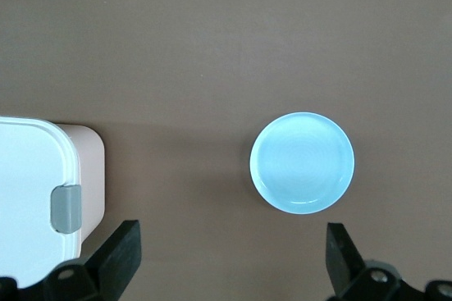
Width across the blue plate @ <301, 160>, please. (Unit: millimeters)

186

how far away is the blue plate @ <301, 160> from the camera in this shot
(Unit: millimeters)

578

